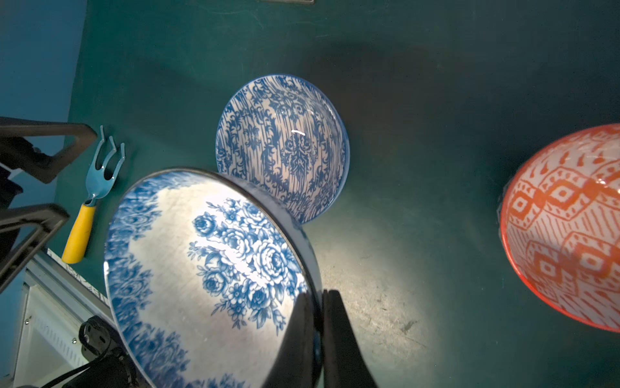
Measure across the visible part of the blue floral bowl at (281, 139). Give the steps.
True size ~ 11.7 cm
Edges: (227, 104), (345, 178)
Apparent size = sqrt((345 - 227)**2 + (178 - 104)**2) = 139 px
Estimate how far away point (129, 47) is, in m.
0.340
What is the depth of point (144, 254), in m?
0.132
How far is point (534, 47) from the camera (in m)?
0.184
